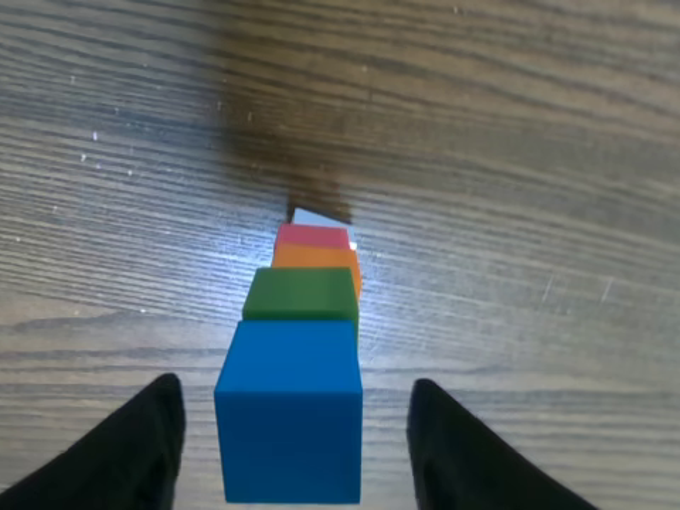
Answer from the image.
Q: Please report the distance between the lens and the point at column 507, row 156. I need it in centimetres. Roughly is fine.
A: 20 centimetres or so.
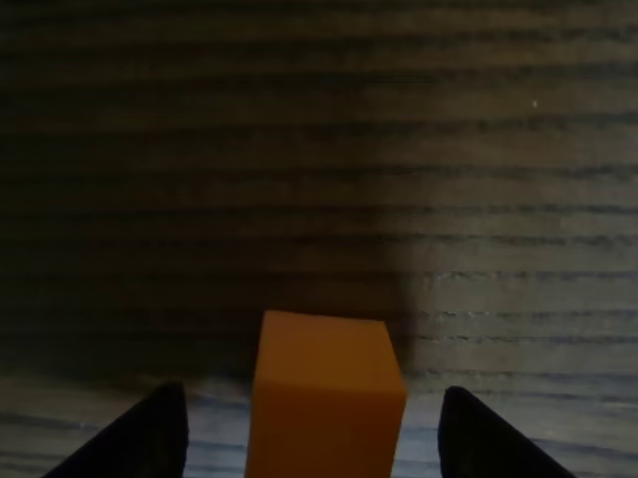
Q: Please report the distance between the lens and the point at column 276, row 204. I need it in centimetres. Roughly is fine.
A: 11 centimetres or so.
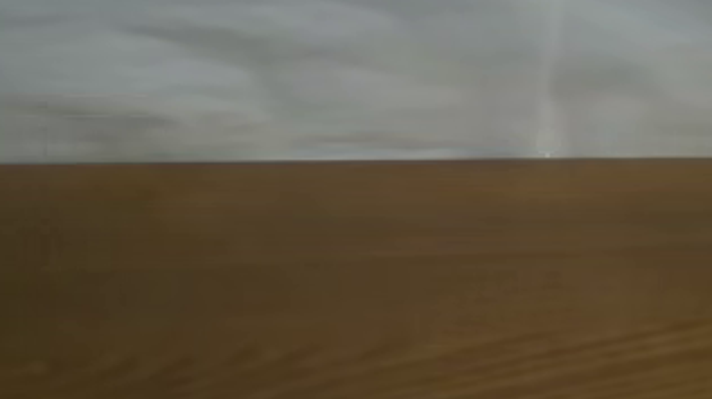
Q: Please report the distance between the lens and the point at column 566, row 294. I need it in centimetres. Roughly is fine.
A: 47 centimetres or so.
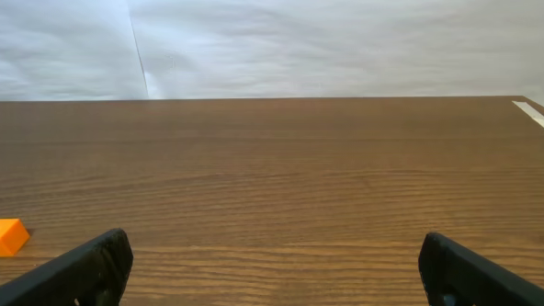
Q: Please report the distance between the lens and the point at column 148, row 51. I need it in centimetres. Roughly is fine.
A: 58 centimetres or so.
